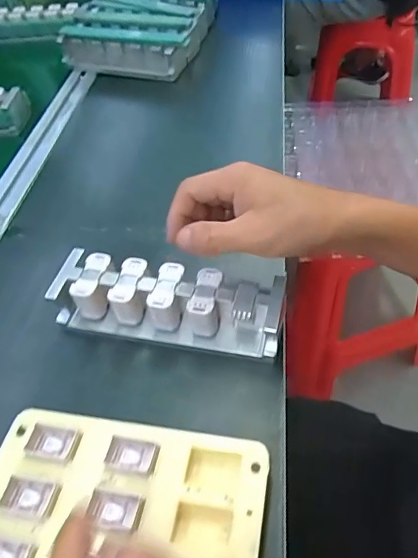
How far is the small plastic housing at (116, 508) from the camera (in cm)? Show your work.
Edges: (88, 506), (141, 516)
Actual size ≈ 3.3 cm
Apparent size = sqrt((141 - 88)^2 + (516 - 506)^2) = 54 px
Focal length ≈ 450 px
Depth = focal length * actual size / apparent size = 450 * 3.3 / 54 = 27.5 cm
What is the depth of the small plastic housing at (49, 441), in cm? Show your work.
Edges: (29, 438), (77, 448)
Actual size ≈ 3.3 cm
Apparent size = sqrt((77 - 29)^2 + (448 - 438)^2) = 49 px
Depth = focal length * actual size / apparent size = 450 * 3.3 / 49 = 30.3 cm
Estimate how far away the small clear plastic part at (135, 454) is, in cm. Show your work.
Edges: (106, 453), (156, 462)
Actual size ≈ 3.3 cm
Apparent size = sqrt((156 - 106)^2 + (462 - 453)^2) = 51 px
Depth = focal length * actual size / apparent size = 450 * 3.3 / 51 = 29.1 cm
